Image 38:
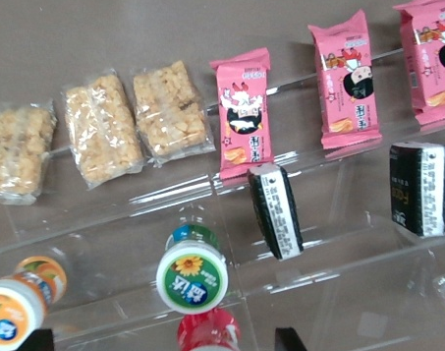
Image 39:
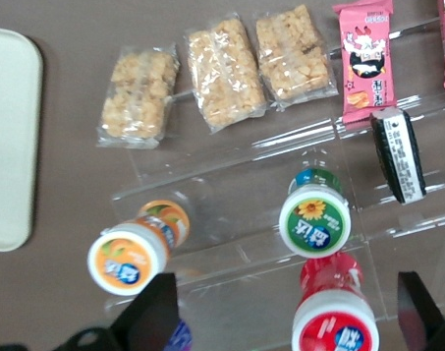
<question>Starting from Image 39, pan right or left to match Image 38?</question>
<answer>right</answer>
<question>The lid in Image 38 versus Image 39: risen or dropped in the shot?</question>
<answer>dropped</answer>
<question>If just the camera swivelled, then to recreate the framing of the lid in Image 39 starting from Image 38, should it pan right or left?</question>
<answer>left</answer>
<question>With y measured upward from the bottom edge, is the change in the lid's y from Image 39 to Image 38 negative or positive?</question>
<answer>negative</answer>
